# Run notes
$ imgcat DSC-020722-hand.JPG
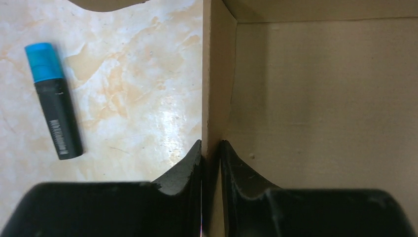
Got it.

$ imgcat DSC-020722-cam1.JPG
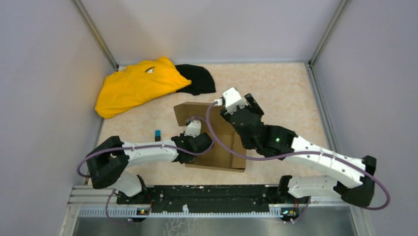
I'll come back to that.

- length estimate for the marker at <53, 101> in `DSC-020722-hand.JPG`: 10.4 centimeters
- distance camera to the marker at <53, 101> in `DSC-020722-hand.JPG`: 18.6 centimeters
